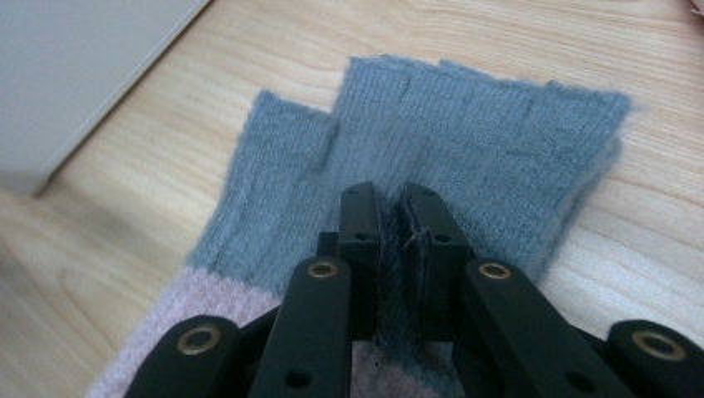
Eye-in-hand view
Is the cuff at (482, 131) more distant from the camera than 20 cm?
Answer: No.
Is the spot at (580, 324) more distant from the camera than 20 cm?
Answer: No.
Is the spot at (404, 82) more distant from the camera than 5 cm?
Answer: Yes.
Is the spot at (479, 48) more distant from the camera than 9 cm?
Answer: Yes.
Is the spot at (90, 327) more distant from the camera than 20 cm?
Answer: No.
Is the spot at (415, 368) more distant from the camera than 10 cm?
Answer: No.
